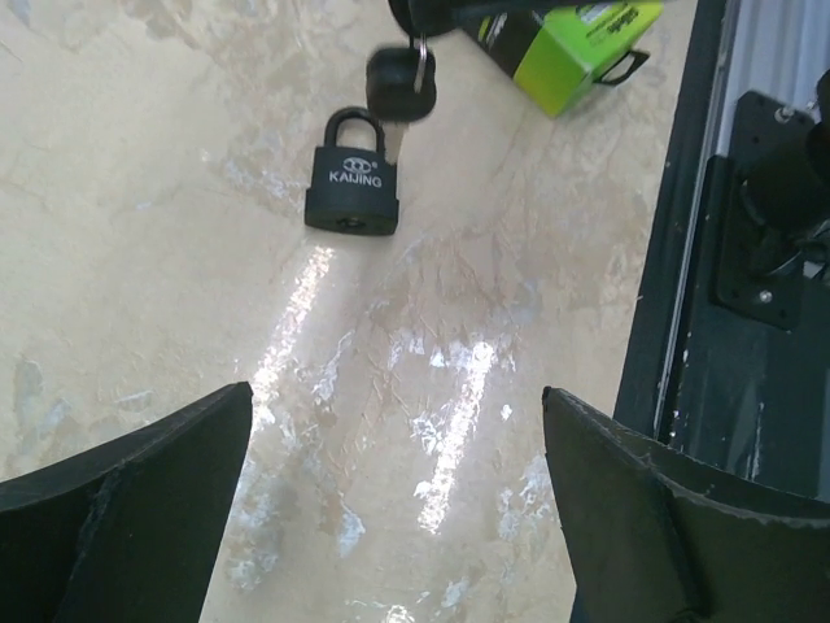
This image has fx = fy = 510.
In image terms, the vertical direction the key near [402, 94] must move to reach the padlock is down.
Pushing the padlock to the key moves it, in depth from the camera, closer
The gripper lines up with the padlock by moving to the left.
